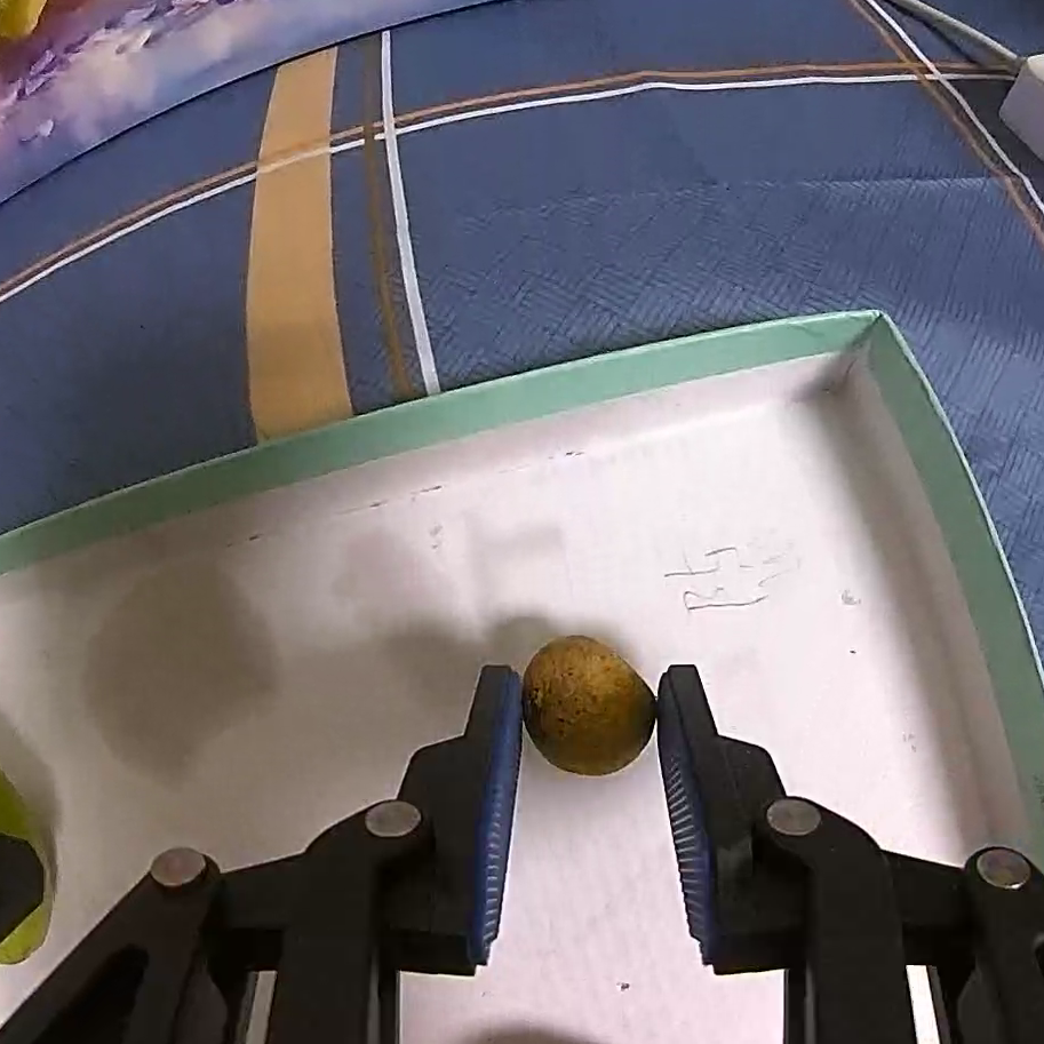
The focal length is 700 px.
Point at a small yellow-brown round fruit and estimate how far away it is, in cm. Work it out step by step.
Position in the image: (587, 709)
Opposite edges: (531, 661), (636, 755)
Size in pixels = √((636 - 531)² + (755 - 661)²) = 141 px
Actual size ≈ 2.4 cm
Depth = focal length × actual size / size in pixels = 700 × 2.4 / 141 = 11.9 cm
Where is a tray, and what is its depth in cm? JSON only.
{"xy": [218, 658], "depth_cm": 14.7}
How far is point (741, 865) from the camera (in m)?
0.07
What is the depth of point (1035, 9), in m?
0.23
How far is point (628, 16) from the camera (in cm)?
21.8
